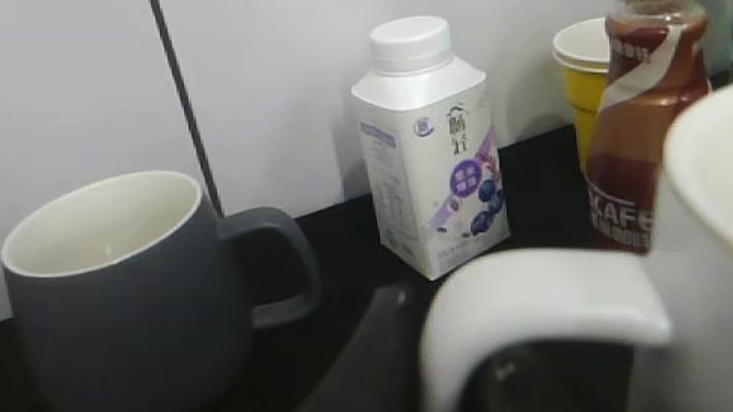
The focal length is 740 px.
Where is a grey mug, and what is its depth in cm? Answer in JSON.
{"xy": [122, 298], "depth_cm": 27.5}
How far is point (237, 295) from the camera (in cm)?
31.8
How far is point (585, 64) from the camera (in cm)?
38.8
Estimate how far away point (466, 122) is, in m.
0.353
